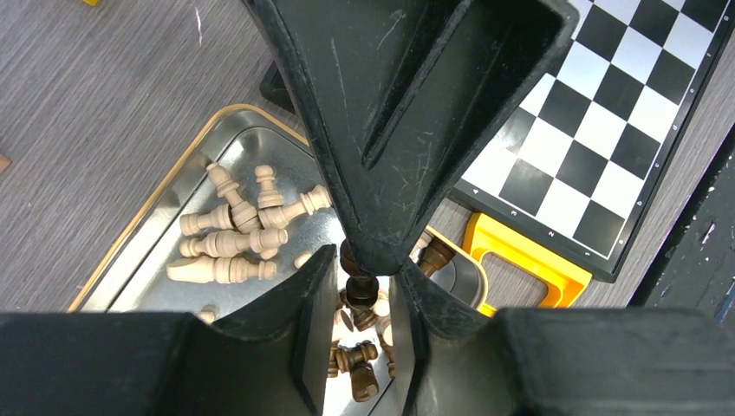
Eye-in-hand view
How far to the left or right of where the gripper is pointing is the brown chessman at <437, 256>? I need it in centimeters.
Answer: 5.0 centimetres right
The brown chessman at <437, 256> — depth? I need it in centimeters.
Answer: 24.8 centimetres
